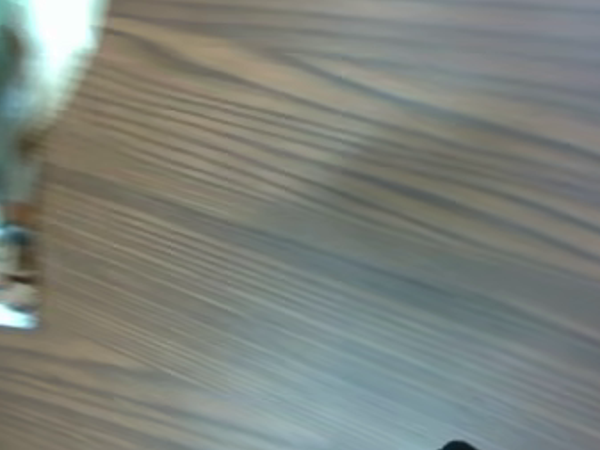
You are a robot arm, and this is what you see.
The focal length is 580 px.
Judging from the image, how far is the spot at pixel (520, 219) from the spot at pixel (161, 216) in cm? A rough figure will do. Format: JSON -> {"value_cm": 15}
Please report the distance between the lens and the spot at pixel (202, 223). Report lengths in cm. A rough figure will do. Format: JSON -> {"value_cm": 26}
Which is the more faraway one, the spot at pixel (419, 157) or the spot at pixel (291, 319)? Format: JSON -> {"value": "spot at pixel (291, 319)"}
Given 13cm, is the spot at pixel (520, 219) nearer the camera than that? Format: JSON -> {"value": false}
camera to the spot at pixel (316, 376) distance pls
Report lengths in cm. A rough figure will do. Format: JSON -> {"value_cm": 26}
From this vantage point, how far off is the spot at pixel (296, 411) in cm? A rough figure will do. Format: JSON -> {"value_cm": 27}
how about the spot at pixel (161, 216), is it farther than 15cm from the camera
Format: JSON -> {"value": true}
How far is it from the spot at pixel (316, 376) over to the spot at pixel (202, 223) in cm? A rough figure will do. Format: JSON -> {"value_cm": 9}
